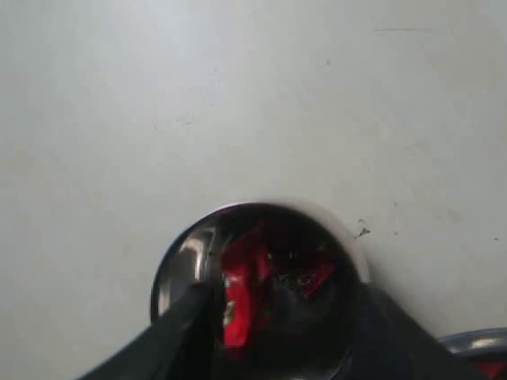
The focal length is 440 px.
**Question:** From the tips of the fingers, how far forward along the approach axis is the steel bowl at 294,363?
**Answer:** 2.3cm.

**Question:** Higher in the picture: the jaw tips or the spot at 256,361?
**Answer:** The jaw tips.

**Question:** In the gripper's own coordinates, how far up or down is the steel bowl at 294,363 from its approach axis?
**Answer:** Down 3.6cm.

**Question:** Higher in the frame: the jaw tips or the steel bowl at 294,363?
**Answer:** The jaw tips.

